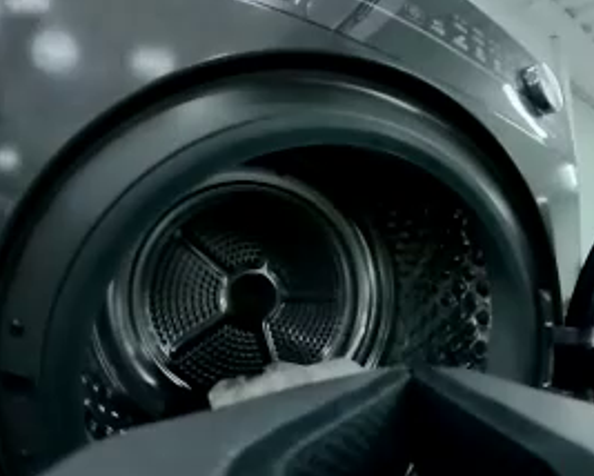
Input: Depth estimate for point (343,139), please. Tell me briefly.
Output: From where the picture was taken, point (343,139) is about 23 cm away.
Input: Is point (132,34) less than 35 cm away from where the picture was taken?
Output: Yes
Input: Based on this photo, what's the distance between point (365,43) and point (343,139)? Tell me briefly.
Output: In the real scene, point (365,43) and point (343,139) are separated by 7 cm, point to point.
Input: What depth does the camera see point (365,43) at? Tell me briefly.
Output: In this image, the depth of point (365,43) is roughly 21 cm.
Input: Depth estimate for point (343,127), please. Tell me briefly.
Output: Point (343,127) appears at a camera distance of 23 cm.
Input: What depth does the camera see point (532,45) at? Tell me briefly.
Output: Point (532,45) appears at a camera distance of 164 cm.
